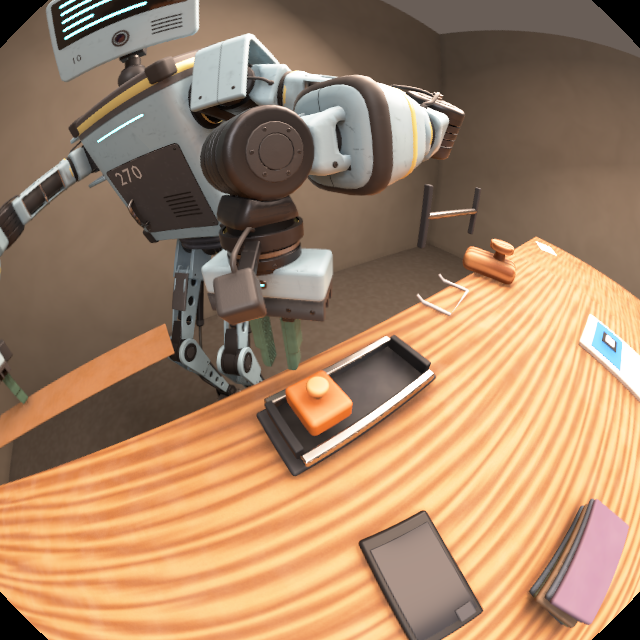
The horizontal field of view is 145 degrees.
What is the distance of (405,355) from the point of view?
1.045 ft

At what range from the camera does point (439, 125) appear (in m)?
0.21

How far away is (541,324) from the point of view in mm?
395

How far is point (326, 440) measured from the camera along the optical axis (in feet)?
0.75

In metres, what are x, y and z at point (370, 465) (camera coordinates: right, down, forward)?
(0.053, 0.152, 0.230)

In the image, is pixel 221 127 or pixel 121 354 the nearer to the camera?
pixel 221 127

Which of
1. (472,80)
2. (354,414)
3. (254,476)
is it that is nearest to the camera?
(254,476)

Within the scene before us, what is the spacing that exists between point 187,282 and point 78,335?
4.070ft

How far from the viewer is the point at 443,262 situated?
7.661 feet

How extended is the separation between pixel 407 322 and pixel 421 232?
0.21 meters

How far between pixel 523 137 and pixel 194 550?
285.3 centimetres

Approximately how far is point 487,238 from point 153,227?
2.69 m

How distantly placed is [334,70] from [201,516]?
2169 millimetres

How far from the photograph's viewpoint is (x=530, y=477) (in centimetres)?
18.0

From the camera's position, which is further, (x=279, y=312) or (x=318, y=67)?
(x=318, y=67)

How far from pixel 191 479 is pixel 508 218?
273.2 cm

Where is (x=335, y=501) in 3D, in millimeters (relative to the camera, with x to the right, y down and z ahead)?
(15, 176, 201)

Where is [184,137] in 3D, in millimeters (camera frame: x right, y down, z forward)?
(-251, -339, 335)

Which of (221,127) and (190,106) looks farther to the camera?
(190,106)

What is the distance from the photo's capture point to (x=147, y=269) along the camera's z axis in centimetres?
126.6

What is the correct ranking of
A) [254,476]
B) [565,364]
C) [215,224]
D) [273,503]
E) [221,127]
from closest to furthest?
1. [221,127]
2. [273,503]
3. [254,476]
4. [565,364]
5. [215,224]

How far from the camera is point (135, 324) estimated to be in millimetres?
1370

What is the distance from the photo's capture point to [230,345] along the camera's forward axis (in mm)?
720
